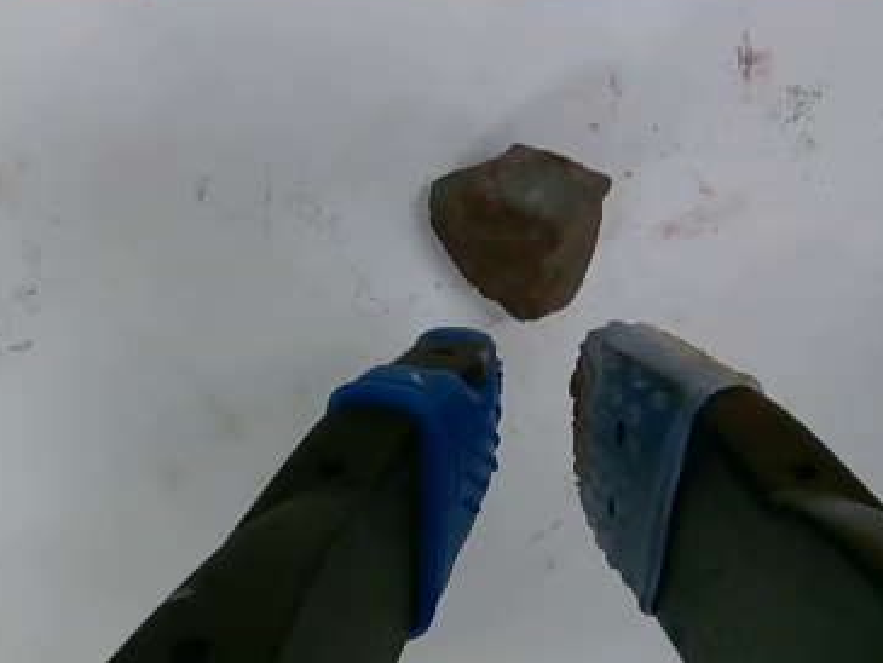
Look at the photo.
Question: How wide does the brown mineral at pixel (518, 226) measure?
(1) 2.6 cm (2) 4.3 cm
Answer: 1

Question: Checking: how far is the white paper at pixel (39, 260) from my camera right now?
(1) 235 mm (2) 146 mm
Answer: 2

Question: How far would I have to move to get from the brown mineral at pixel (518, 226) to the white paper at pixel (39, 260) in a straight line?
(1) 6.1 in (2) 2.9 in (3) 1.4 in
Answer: 2

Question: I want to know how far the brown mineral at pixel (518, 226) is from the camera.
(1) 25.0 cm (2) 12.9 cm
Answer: 2

